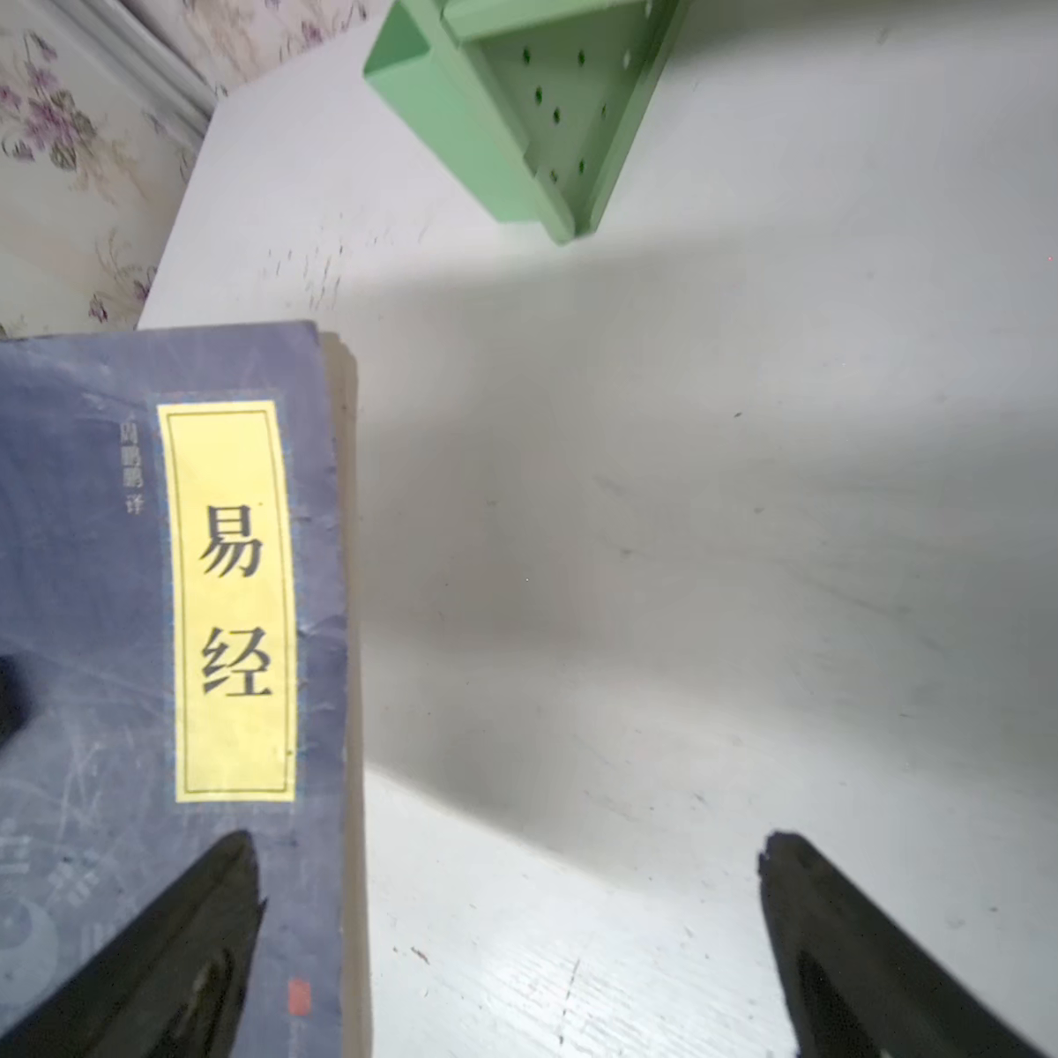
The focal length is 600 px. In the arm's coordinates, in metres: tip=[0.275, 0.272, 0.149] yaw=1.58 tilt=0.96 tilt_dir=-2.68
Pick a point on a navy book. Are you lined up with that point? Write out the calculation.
Navy book: at (84, 494)
Where the gripper would land, going straight down: (714, 809)
Gap right in the picture ≈ -0.107 m
Gap up in the picture ≈ 0.076 m
Picture right, in the arm's axes = (cos(yaw), sin(yaw)) = (cos(1.58), sin(1.58)) = (-0.009, 1.000)
Picture up, in the arm's axes = (-sin(yaw), cos(yaw)) = (-1.000, -0.009)
Move = gap right × picture right + gap up × picture up = -0.107 × (-0.009, 1.000) + 0.076 × (-1.000, -0.009) = (-0.075, -0.108) m
Goal = tip + move = (0.275, 0.272) + (-0.075, -0.108) = (0.200, 0.164) m
Length of the move = √((-0.075)² + (-0.108)²) = 0.131 m
Lined up (within 0.02 m)? 0.131 ≥ 0.02, so no
